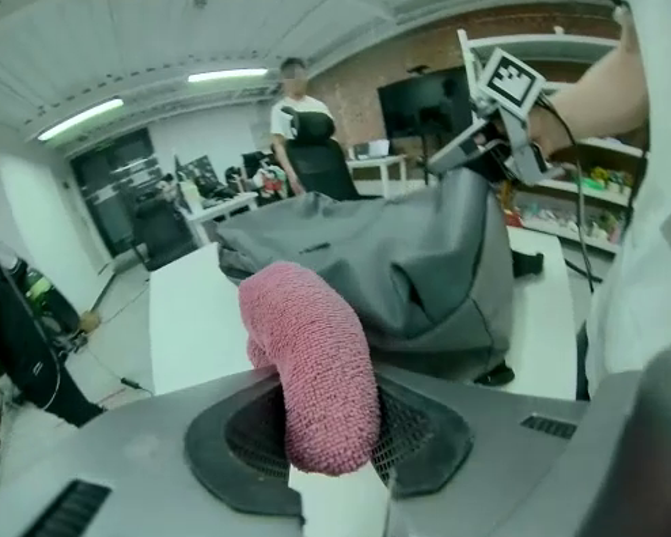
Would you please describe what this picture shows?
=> A gripper holds a fuzzy pink cloth near a large grey bag on a white table, in a room with chairs, shelves and a person standing in the background.
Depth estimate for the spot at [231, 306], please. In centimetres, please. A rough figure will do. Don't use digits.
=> thirty centimetres
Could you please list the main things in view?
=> Pink cloth, grey bag, white tables, office chairs, shelves, screen, people
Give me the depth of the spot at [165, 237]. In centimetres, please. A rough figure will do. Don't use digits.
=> one hundred eighty-eight centimetres
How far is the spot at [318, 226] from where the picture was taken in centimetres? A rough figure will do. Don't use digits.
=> thirty-five centimetres
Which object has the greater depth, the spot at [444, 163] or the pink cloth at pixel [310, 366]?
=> the spot at [444, 163]
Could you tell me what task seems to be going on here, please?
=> Handling a pink cloth beside a grey bag
